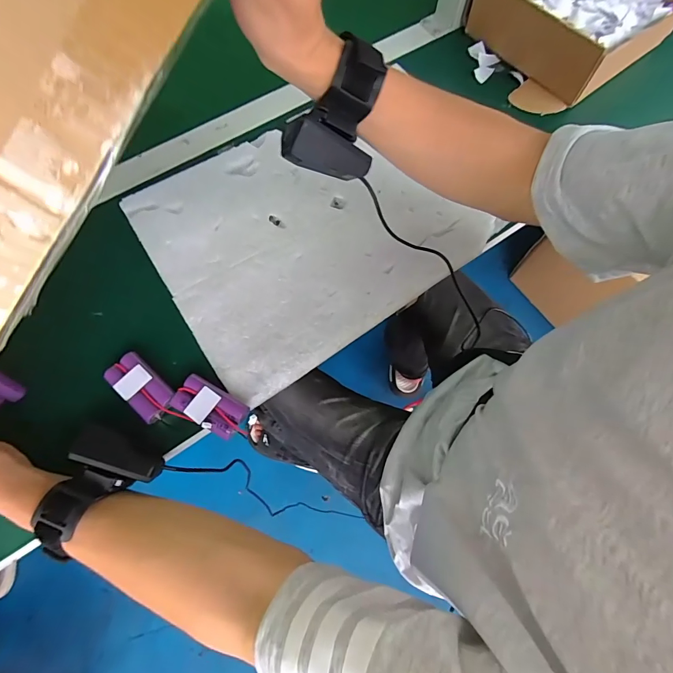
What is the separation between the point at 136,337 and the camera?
1.269 ft

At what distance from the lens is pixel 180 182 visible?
1.421 feet

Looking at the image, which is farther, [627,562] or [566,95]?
[566,95]

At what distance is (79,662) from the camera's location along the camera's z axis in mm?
896

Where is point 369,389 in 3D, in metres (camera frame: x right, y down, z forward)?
(0.098, 0.159, 1.139)

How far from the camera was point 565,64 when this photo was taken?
46.5 cm

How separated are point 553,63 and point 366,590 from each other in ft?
2.009

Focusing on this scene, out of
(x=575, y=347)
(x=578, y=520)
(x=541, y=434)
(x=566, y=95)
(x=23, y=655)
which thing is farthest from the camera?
(x=23, y=655)

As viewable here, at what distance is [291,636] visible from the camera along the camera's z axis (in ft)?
0.700

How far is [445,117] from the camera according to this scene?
0.964 ft

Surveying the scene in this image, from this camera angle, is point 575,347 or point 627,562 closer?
point 627,562

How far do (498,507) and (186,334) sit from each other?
0.313 metres

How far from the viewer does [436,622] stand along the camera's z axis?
0.618ft

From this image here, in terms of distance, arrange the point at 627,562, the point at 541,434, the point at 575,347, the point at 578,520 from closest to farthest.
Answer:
1. the point at 627,562
2. the point at 578,520
3. the point at 541,434
4. the point at 575,347

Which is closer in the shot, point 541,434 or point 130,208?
point 541,434

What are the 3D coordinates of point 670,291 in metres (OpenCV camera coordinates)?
(0.197, -0.027, 0.223)

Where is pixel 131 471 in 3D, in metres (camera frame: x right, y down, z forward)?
(-0.173, 0.114, 0.318)

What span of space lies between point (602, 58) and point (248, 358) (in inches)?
20.99

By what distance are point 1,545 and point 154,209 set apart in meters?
0.347

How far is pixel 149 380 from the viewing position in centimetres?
35.6

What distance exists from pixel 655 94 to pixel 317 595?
144.9cm

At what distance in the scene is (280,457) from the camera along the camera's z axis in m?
0.982

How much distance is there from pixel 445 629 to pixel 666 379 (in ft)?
0.552
